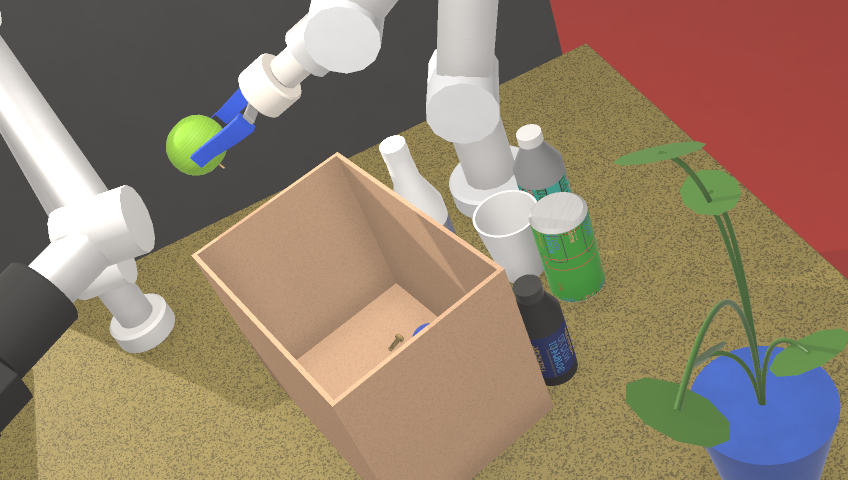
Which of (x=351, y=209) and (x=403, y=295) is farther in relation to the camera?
(x=403, y=295)

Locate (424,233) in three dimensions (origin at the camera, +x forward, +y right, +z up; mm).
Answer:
(993, 1, 7)

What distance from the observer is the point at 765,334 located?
1.01 meters

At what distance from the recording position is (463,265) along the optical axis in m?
0.95

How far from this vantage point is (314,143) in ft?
5.25

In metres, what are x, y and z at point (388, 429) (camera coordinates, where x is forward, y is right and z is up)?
(0.878, -0.033, -0.174)

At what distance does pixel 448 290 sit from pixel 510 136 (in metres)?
0.39

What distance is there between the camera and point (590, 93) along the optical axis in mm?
1388

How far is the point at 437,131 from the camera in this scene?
1.17m

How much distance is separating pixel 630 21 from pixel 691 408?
235.7 cm

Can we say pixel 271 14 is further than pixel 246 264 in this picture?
Yes

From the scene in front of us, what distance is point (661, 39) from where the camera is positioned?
8.637ft

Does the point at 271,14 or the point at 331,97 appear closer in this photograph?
the point at 271,14

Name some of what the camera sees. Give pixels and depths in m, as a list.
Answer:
- bottle (546, 330): 0.980 m

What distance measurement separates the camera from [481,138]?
1174mm

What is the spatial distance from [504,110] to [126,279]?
59.1 cm

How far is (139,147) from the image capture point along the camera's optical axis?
1.50 meters

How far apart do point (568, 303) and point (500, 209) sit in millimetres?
141
